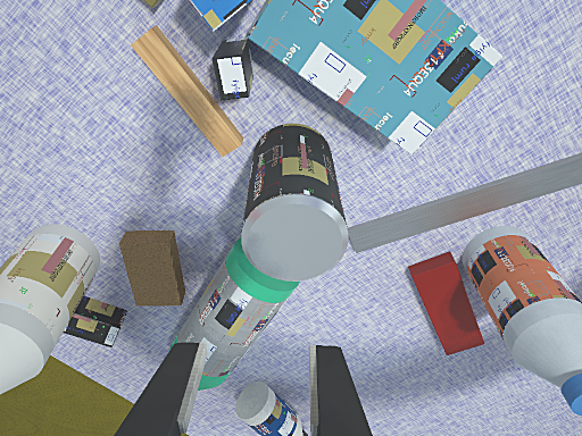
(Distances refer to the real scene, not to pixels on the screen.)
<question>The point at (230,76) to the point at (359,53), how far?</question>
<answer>8 centimeters</answer>
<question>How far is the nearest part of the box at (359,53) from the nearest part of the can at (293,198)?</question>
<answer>4 centimeters</answer>
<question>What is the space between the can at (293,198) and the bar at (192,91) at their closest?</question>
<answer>1 centimeter</answer>
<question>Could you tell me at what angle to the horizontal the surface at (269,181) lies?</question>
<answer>90 deg</answer>
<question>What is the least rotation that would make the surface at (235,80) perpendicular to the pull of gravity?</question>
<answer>0 deg</answer>
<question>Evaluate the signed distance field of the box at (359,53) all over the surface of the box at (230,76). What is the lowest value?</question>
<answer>1 centimeter</answer>
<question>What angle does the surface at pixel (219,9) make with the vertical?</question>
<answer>90 deg</answer>
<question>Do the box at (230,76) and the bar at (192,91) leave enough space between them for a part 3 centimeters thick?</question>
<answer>no</answer>
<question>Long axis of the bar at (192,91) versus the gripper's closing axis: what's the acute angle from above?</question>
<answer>56 deg</answer>
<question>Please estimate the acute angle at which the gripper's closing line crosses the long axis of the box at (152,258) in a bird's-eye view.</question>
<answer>89 deg</answer>
